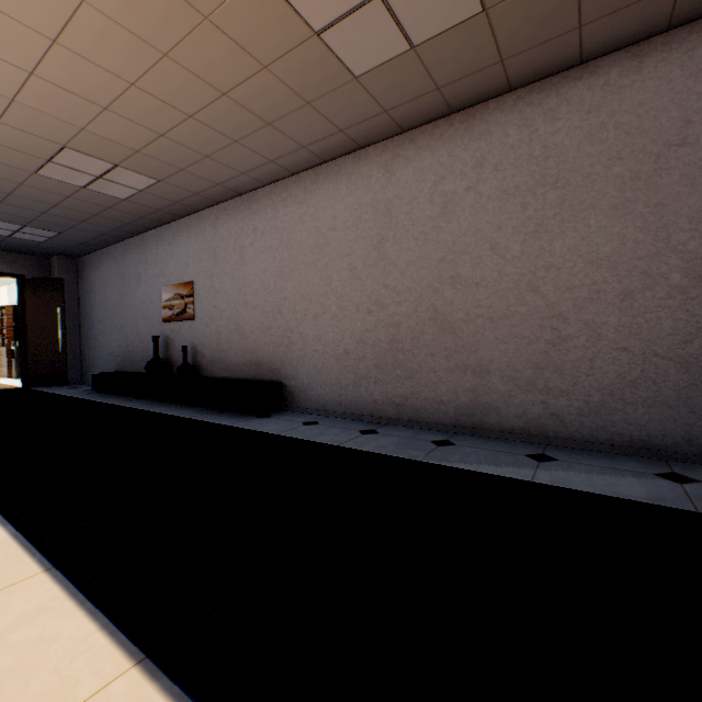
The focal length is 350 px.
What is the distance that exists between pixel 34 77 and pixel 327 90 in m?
2.28

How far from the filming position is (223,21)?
90.4 inches

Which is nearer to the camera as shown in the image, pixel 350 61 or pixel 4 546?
pixel 4 546

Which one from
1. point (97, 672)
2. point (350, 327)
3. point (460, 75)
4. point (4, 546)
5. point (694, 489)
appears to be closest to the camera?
point (97, 672)

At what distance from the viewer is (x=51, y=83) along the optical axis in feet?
9.22

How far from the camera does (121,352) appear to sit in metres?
7.25

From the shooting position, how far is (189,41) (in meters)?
2.44

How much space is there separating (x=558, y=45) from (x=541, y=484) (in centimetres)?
307

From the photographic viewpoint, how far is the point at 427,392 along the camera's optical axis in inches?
139

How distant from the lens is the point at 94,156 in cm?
389

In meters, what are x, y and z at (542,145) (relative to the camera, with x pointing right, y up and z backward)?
(1.58, 1.69, -2.89)

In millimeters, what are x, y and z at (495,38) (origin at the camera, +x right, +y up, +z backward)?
(1016, 2198, -2473)

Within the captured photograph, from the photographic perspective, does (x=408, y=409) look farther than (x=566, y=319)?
Yes

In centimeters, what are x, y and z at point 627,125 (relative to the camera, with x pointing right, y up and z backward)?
(204, 166, -258)

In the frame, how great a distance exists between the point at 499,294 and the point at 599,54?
1867mm

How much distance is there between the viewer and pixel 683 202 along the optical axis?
2428 mm

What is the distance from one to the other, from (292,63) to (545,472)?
11.4 feet

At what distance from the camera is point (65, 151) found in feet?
12.4

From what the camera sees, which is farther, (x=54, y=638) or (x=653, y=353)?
(x=653, y=353)

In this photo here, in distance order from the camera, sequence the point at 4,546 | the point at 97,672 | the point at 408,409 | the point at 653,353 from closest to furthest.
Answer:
the point at 97,672 → the point at 4,546 → the point at 653,353 → the point at 408,409

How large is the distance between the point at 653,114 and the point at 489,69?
121 centimetres

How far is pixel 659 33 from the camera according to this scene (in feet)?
8.05

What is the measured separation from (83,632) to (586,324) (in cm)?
335
